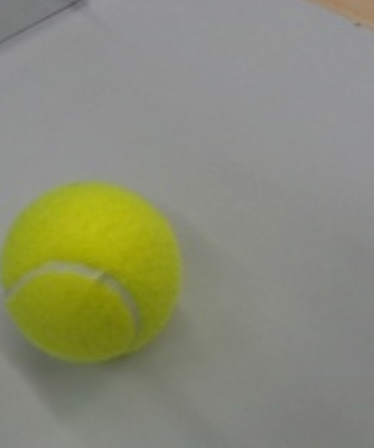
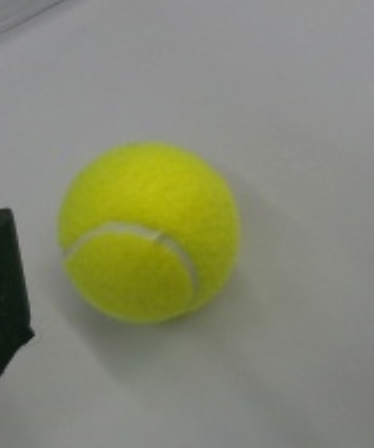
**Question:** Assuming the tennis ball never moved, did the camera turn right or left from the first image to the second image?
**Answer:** left

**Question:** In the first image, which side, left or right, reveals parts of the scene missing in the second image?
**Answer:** right

